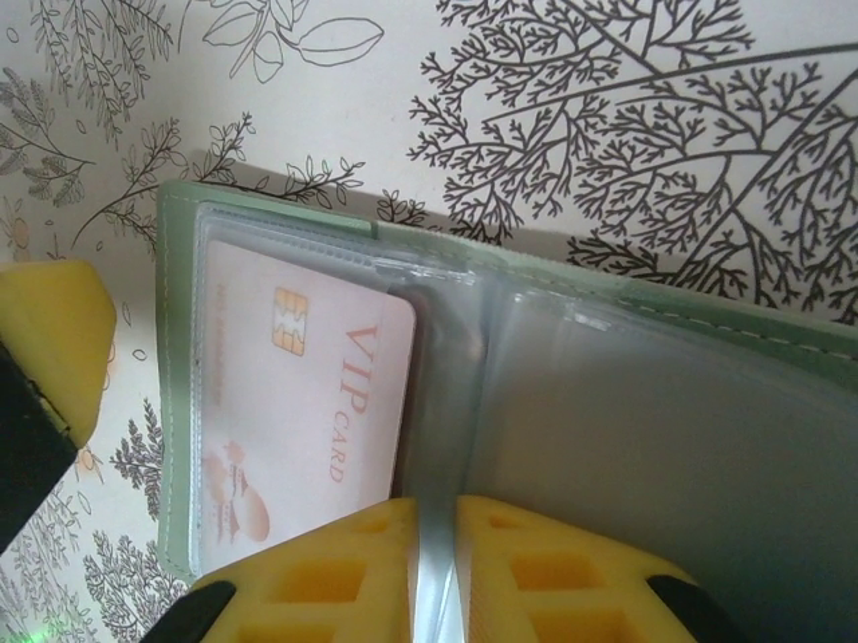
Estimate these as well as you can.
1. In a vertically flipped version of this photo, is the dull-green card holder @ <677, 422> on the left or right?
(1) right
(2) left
1
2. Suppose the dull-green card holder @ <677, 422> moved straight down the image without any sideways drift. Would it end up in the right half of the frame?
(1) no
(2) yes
2
